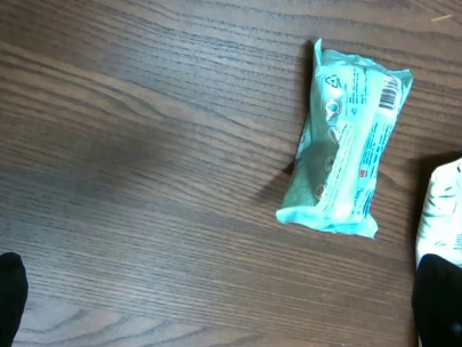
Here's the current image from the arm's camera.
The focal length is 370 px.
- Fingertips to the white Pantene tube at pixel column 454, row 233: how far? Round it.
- 28 centimeters.
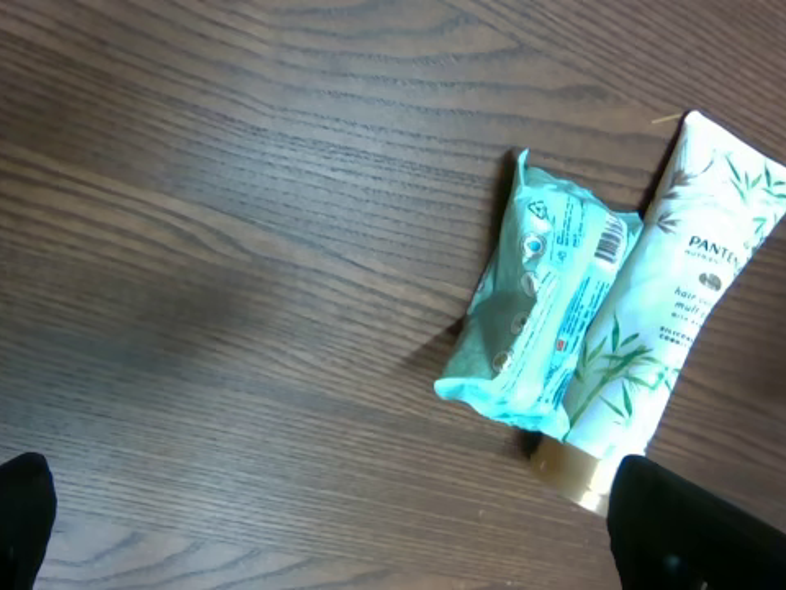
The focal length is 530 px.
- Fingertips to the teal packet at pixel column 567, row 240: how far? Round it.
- 20 centimeters.
